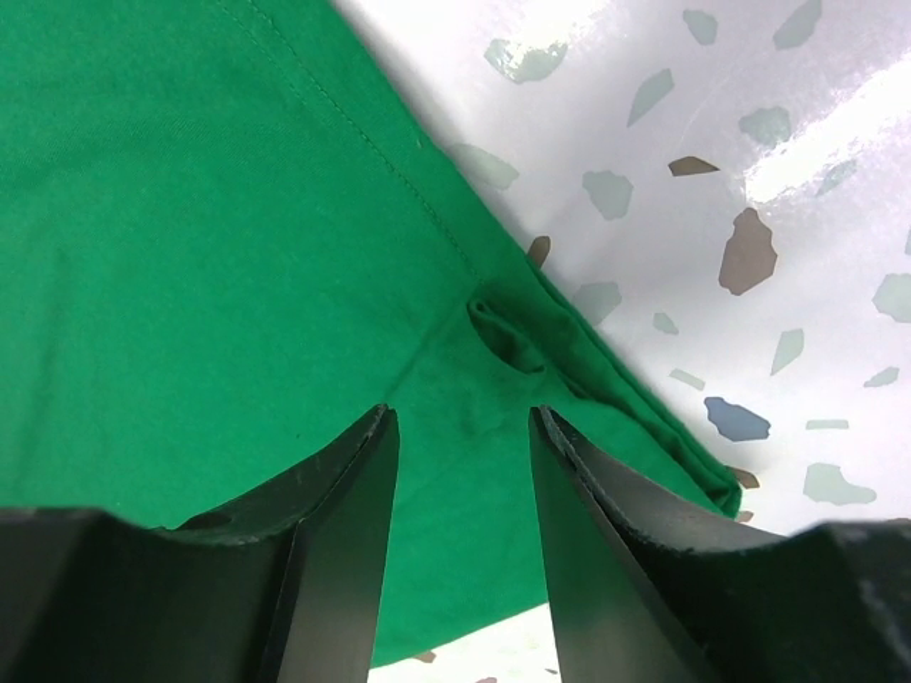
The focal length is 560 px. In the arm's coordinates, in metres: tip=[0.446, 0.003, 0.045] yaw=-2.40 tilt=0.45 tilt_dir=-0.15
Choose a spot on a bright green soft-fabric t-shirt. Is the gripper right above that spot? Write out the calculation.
Bright green soft-fabric t-shirt: pixel (248, 259)
Spot straight below the gripper: (492, 358)
Offset right in the picture ≈ -0.082 m
Offset up in the picture ≈ 0.025 m
Picture right, in the arm's axes = (cos(yaw), sin(yaw)) = (cos(-2.40), sin(-2.40)) = (-0.737, -0.675)
Picture up, in the arm's axes = (-sin(yaw), cos(yaw)) = (0.675, -0.737)
Move = offset right * picture right + offset up * picture up = -0.082 * (-0.737, -0.675) + 0.025 * (0.675, -0.737) = (0.077, 0.037) m
New position = tip + move = (0.446, 0.003) + (0.077, 0.037) = (0.523, 0.040) m
Distance to move = sqrt(0.077^2 + 0.037^2) = 0.085 m
Lined up (within 0.02 m)? 0.085 >= 0.02, so no
